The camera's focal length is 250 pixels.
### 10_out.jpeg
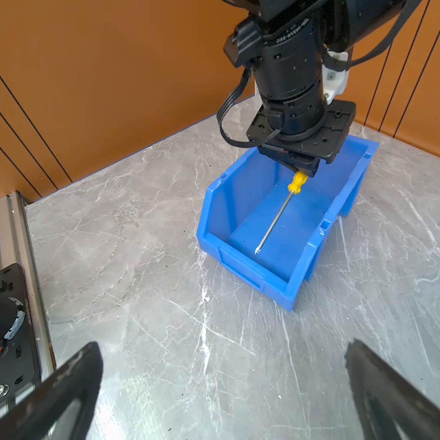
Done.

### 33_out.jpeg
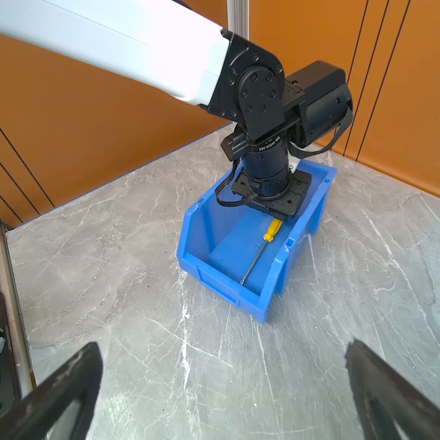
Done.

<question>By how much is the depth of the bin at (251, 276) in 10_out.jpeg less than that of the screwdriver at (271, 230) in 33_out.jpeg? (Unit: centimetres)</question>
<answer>13.6</answer>
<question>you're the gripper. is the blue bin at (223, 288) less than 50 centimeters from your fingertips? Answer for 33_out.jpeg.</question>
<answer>Yes</answer>
